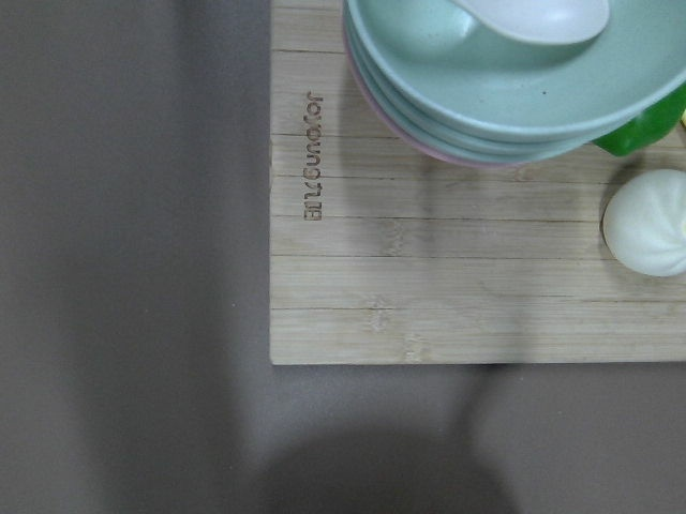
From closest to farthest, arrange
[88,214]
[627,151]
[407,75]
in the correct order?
[407,75] < [627,151] < [88,214]

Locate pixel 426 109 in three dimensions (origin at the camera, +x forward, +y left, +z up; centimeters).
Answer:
(17.5, -2.9, 5.1)

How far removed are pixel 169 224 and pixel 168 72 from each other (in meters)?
0.087

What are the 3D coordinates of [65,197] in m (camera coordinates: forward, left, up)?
(0.286, 0.161, 0.033)

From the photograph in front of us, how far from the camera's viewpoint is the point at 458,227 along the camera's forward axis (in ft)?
0.946

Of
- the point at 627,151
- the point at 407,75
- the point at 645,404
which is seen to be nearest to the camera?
the point at 407,75

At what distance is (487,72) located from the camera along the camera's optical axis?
0.222 metres

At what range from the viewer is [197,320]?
0.298 meters

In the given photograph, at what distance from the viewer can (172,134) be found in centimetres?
28.7

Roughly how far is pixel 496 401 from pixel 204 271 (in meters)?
0.200

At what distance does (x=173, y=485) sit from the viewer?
12.06 inches

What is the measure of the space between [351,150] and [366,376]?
5.44 inches

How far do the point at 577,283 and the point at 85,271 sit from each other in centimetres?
29.2

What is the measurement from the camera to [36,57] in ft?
0.912

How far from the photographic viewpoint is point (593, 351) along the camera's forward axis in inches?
11.91

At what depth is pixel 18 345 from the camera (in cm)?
29.2

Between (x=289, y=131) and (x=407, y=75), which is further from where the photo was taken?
(x=289, y=131)

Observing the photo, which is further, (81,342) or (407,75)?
(81,342)

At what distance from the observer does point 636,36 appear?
7.83 inches

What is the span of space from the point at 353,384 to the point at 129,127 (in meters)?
0.203

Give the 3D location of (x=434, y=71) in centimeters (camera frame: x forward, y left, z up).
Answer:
(21.7, -4.0, 8.1)

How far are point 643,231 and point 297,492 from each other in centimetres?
25.5

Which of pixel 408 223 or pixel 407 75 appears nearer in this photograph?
pixel 407 75
